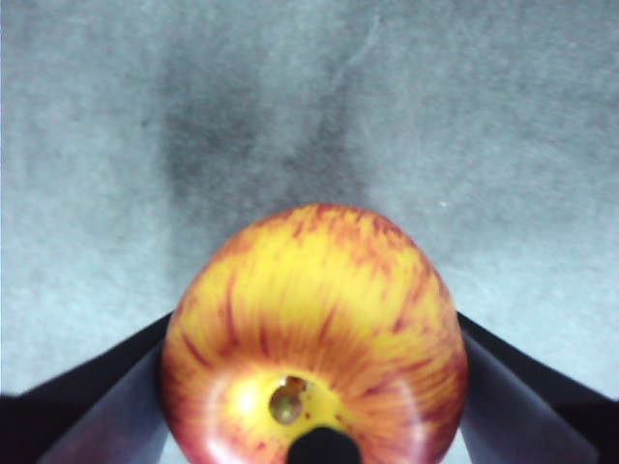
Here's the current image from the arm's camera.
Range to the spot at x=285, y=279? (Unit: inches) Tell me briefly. I'd estimate 3.2 inches.
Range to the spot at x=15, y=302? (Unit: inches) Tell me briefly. I'd estimate 5.7 inches.
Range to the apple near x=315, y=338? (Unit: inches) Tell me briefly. I'd estimate 3.2 inches.
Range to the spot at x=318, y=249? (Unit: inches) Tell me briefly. I'd estimate 3.4 inches.
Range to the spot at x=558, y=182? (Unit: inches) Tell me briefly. I'd estimate 5.8 inches.
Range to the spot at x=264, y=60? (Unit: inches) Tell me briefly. I'd estimate 5.0 inches.
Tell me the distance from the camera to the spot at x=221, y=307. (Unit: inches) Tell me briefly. Estimated at 3.3 inches.
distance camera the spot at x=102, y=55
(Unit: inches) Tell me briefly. 4.8 inches from the camera.
